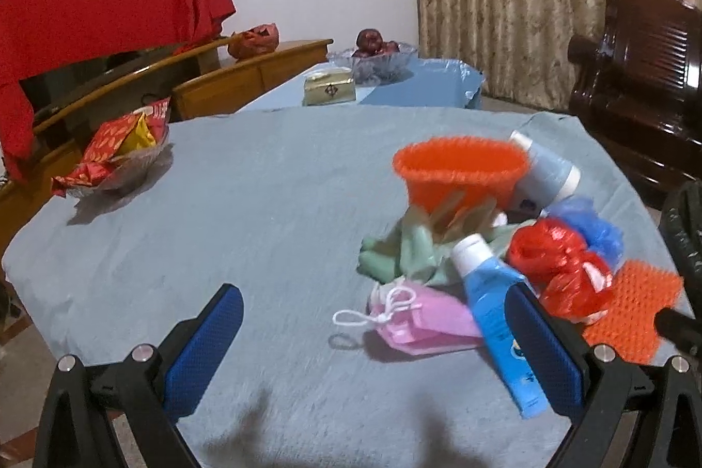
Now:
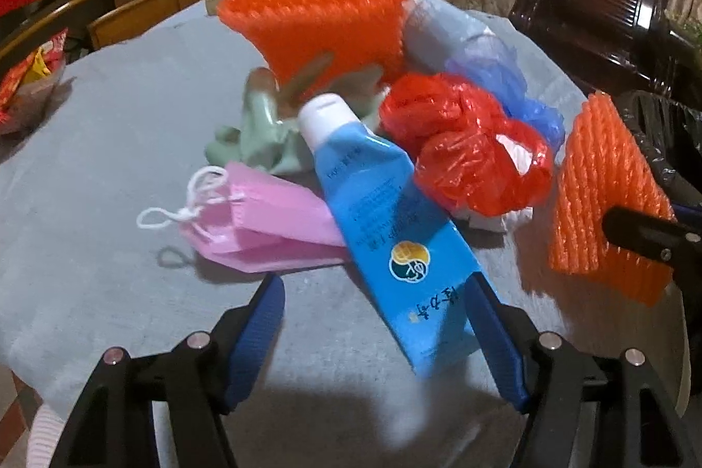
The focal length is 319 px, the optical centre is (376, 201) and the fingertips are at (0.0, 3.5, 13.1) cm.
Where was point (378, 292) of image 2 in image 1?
[502, 366]
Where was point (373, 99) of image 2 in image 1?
[494, 228]
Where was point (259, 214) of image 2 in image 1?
[429, 318]
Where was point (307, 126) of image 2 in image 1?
[460, 258]
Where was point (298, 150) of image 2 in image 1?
[447, 269]
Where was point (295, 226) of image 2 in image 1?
[451, 325]
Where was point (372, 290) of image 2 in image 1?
[498, 365]
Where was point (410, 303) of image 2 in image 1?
[522, 373]
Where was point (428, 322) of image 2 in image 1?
[532, 383]
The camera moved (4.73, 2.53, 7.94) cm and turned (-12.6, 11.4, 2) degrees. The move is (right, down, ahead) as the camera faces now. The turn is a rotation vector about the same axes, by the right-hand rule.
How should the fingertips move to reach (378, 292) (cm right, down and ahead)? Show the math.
Match in image 1: (502, 366)
Lens distortion: too large to triangulate
Depth: about 13.4 cm
Right of the camera: about 0.1 cm
Down from the camera: about 4.0 cm
Offset = (right, down, depth) - fingertips = (0.1, 4.0, 13.4) - (0.0, 3.5, 13.1) = (0.1, 0.5, 0.3) cm
Is that point where the fingertips would close? yes
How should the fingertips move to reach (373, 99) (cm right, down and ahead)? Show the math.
Match in image 1: (494, 228)
Lens distortion: too large to triangulate
Depth: about 18.9 cm
Right of the camera: about -0.2 cm
Down from the camera: about -6.3 cm
Offset = (right, down, depth) - fingertips = (-0.2, -6.3, 18.9) - (0.0, 3.5, 13.1) = (-0.2, -9.8, 5.8) cm
Is that point where the fingertips would close? no
